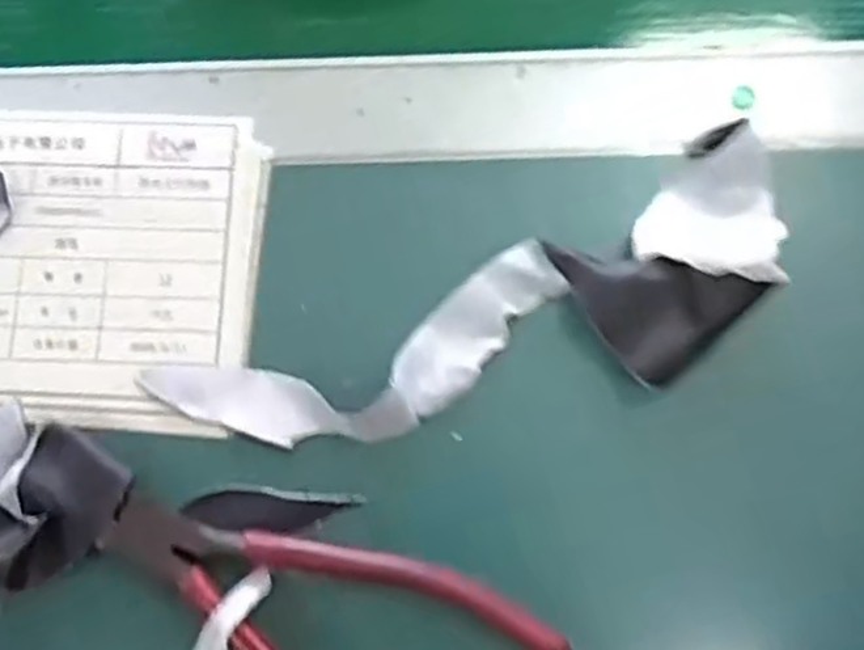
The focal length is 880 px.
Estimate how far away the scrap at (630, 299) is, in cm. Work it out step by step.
Endpoints: (169, 406), (766, 152)
True size ~ 20.5 cm
Size in pixels = sqrt((766 - 169)**2 + (406 - 152)**2) = 649 px
Distance = focal length * true size / size in pixels = 880 * 20.5 / 649 = 27.8 cm
